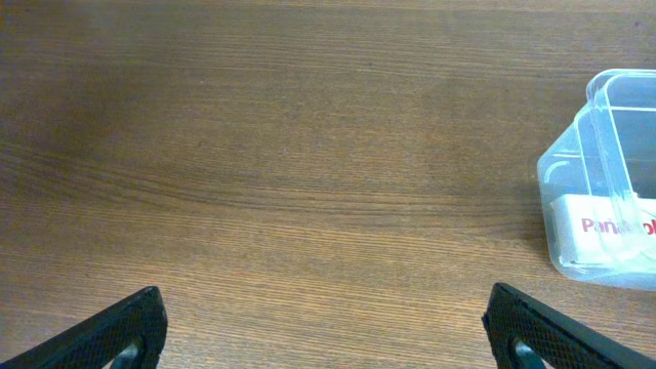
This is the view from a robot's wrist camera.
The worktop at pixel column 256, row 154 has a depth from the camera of 34 cm.
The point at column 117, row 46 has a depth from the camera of 42 cm.
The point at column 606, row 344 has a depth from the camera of 6 cm.
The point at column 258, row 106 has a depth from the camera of 36 cm.
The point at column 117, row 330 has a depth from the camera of 7 cm.
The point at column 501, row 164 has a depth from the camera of 31 cm.
